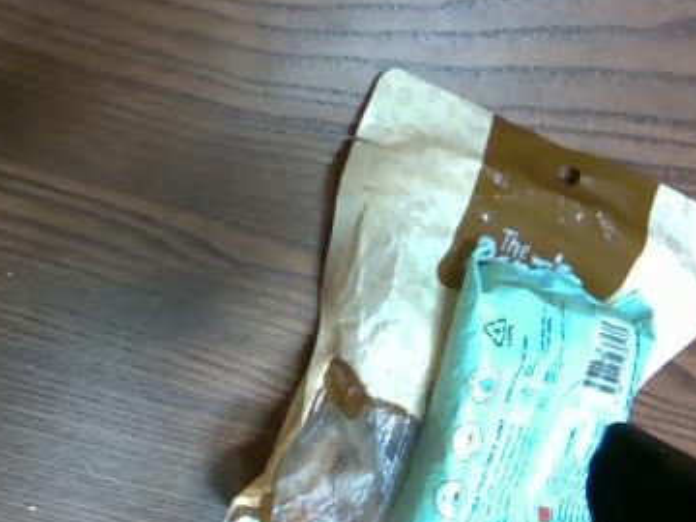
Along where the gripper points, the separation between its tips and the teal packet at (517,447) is 84 millimetres.
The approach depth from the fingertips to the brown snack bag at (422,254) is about 116 millimetres.
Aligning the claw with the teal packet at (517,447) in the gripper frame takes 86 millimetres right and 81 millimetres down.
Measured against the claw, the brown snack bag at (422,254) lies right.
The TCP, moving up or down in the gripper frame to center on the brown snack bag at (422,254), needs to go 27 millimetres down.
